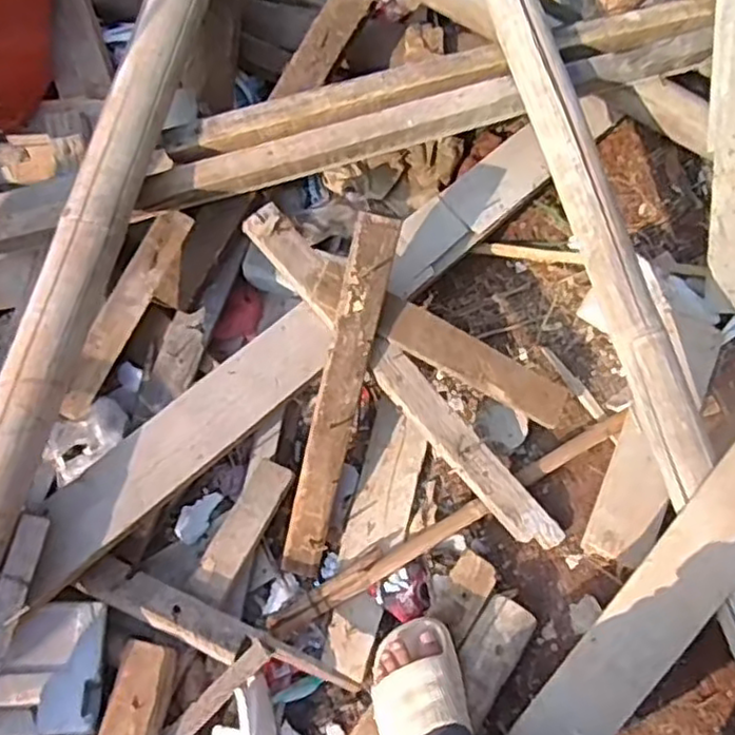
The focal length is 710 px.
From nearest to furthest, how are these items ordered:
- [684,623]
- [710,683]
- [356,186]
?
[684,623], [710,683], [356,186]

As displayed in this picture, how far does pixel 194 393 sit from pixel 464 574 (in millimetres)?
491

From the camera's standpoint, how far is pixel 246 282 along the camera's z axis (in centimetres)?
126.2

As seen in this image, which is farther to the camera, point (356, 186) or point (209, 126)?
point (356, 186)

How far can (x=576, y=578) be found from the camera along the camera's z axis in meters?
1.10

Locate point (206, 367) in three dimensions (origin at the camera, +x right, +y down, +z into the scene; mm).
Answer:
(-278, 0, 1223)

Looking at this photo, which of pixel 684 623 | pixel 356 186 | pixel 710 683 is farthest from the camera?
pixel 356 186

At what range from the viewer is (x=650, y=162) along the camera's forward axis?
132.3 cm

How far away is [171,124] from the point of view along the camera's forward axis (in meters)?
1.12

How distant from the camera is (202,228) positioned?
1.17m

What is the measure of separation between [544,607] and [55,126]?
111.4cm

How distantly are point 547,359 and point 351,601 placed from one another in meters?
0.53

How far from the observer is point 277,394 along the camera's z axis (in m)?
1.07

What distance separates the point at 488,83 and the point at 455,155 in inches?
7.96

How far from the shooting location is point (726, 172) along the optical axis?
112.9 centimetres

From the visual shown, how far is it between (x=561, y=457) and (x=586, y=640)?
311 millimetres

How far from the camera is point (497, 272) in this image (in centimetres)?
130.1

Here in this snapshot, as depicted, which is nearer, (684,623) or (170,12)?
(684,623)

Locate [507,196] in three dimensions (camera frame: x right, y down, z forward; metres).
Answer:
(0.239, -0.291, 1.206)

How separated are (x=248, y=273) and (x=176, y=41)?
0.38m

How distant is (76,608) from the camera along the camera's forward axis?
104.5 cm

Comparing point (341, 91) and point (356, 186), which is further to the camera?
point (356, 186)

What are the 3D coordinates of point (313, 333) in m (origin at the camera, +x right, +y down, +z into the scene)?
(-0.082, -0.052, 1.086)
